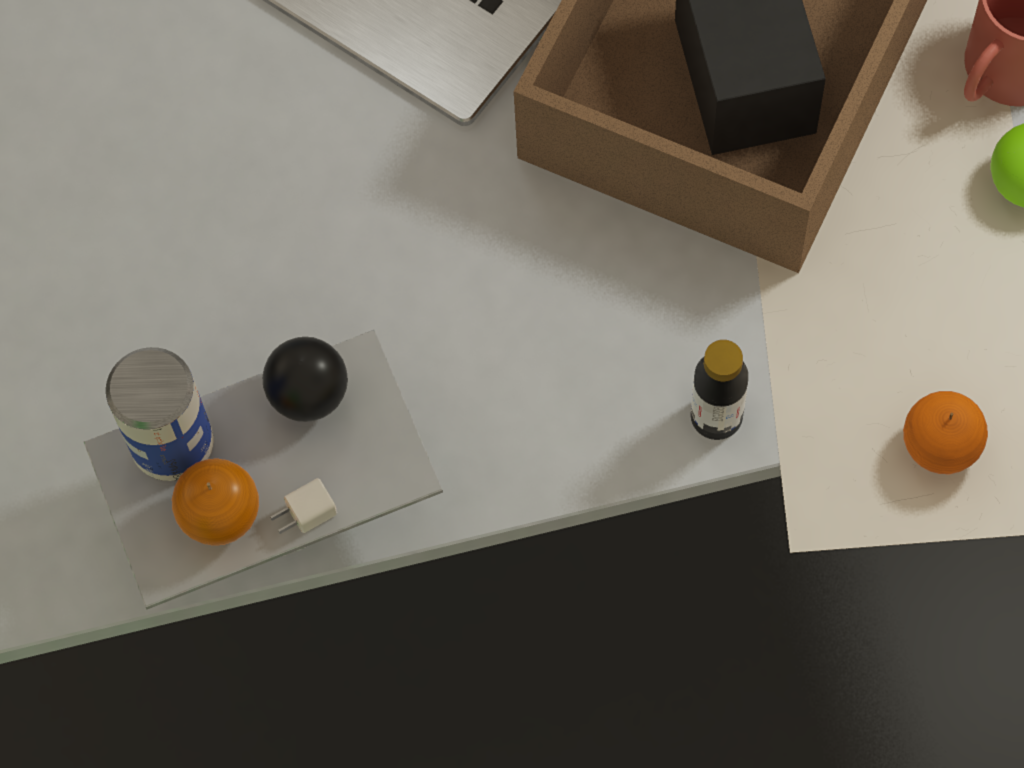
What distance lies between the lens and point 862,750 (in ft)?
9.173

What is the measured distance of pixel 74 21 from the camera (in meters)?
2.332

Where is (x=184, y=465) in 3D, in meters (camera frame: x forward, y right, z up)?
(2.060, -0.254, -0.063)

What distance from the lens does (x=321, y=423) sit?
2.101 m

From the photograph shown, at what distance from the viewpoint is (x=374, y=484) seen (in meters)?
2.081

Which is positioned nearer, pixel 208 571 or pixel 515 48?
pixel 208 571

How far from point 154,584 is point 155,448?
0.114 m

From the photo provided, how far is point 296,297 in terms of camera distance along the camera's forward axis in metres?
2.227

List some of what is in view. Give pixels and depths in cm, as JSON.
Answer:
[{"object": "charger", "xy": [308, 506], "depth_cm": 205.0}, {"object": "mug", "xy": [996, 53], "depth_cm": 218.8}]

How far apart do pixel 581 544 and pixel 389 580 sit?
0.212 m

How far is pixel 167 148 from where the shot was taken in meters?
2.282

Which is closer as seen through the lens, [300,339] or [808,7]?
[300,339]

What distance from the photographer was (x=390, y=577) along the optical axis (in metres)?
2.882

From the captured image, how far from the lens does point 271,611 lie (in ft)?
9.421

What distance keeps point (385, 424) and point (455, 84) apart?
1.139 feet

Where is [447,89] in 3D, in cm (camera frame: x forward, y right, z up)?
(228.3, -5.5, 25.3)

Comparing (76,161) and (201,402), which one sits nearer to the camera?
(201,402)

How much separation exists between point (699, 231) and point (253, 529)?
46.3 centimetres
